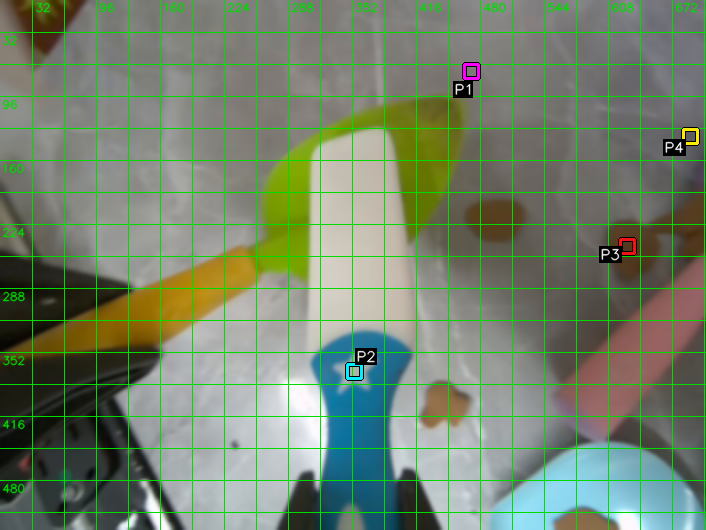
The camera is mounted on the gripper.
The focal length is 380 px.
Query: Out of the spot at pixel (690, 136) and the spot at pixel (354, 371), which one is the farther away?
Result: The spot at pixel (690, 136).
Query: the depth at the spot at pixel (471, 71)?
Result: 9.6 inches.
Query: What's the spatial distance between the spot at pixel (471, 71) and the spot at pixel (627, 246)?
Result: 5.3 inches.
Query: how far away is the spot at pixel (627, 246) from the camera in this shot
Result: 7.8 inches.
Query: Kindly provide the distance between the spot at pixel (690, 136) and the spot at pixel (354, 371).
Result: 8.7 inches.
